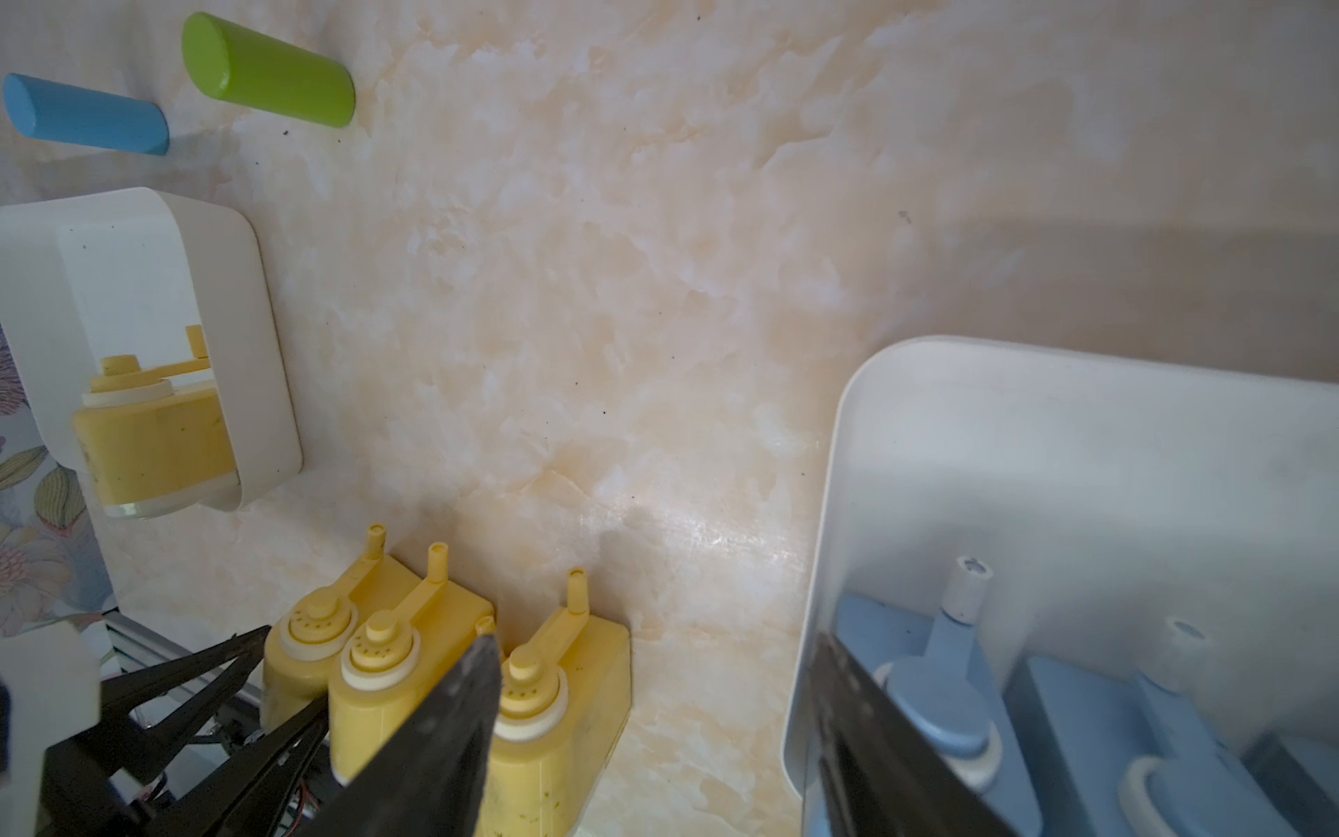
The span of the green cylinder @ (244, 68) from edge to edge is 1 inch.
Of the two, the yellow sharpener @ (304, 643) and the green cylinder @ (244, 68), the farther is the yellow sharpener.
The distance between the lens and the small blue cylinder @ (104, 126) is 11 inches.
